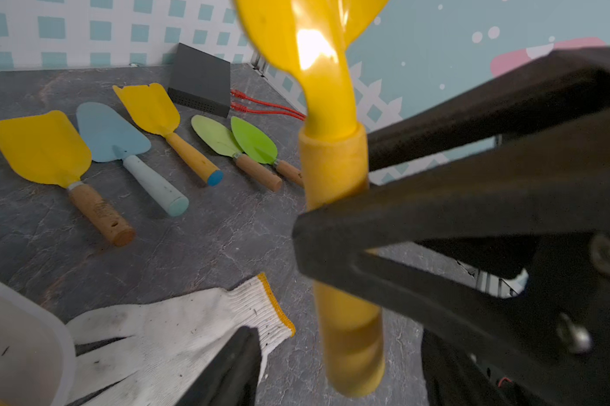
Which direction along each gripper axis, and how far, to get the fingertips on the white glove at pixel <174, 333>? 15.3 centimeters left, 15.9 centimeters down, 12.1 centimeters forward
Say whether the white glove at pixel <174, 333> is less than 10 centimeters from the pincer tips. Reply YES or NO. NO
